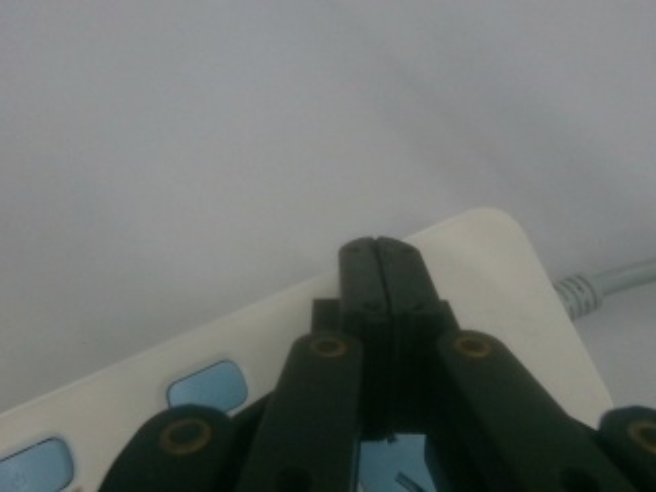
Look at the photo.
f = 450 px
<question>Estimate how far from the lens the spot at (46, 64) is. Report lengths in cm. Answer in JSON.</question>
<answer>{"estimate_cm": 15.5}</answer>
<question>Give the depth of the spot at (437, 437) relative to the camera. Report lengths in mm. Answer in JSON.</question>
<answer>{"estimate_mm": 73}</answer>
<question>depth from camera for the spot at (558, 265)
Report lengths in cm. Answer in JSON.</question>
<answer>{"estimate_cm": 15.5}</answer>
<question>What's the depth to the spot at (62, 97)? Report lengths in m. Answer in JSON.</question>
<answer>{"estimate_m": 0.153}</answer>
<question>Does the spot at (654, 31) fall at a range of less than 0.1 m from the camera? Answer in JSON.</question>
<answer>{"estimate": false}</answer>
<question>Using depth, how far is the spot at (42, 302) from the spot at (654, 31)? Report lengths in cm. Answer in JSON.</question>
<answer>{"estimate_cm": 24.9}</answer>
